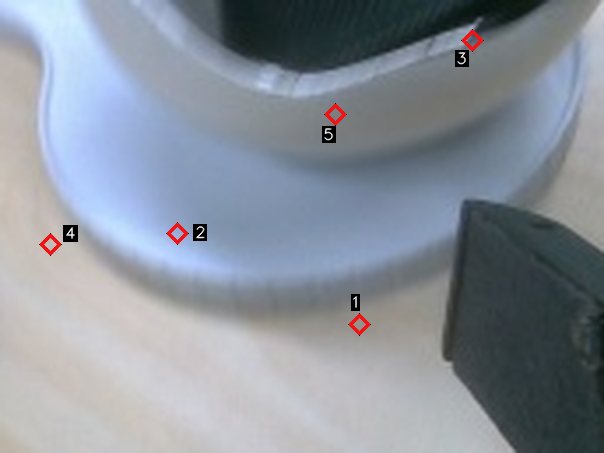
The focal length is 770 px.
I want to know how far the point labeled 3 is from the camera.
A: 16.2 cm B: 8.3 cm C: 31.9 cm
A

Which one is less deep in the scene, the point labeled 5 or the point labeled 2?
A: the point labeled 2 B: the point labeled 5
B

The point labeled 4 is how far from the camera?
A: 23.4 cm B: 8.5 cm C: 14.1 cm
A

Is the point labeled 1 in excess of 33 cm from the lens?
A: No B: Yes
A

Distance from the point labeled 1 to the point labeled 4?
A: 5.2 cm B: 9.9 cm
B

